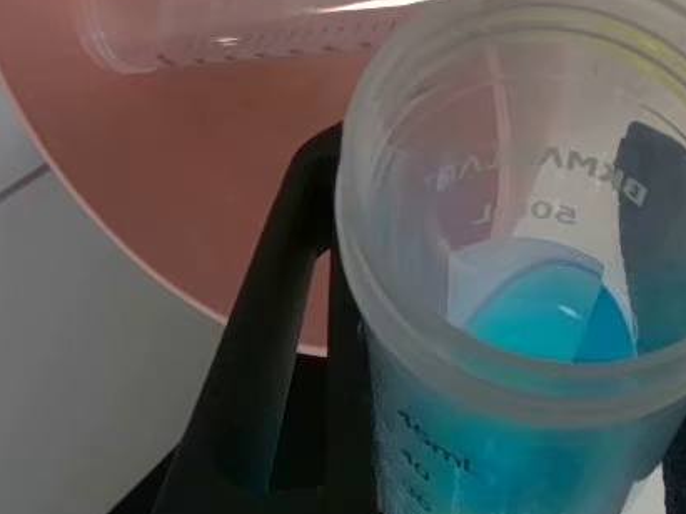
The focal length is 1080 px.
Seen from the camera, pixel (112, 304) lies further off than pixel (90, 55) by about 29.8 centimetres.
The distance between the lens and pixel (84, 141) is 28.1 centimetres.
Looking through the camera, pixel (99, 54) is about 26.7 centimetres away.
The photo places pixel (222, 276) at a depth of 27.5 centimetres.
